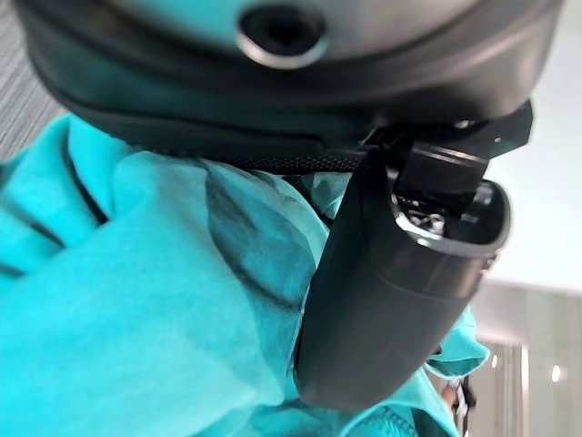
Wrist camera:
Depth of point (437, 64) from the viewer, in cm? 5.6 centimetres
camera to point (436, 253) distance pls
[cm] 6.7 centimetres
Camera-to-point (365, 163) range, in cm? 8.2 centimetres
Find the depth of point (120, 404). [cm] 7.9 centimetres
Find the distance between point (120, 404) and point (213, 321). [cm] 3.3 centimetres
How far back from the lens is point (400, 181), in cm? 7.6 centimetres
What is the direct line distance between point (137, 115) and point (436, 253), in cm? 8.5 centimetres
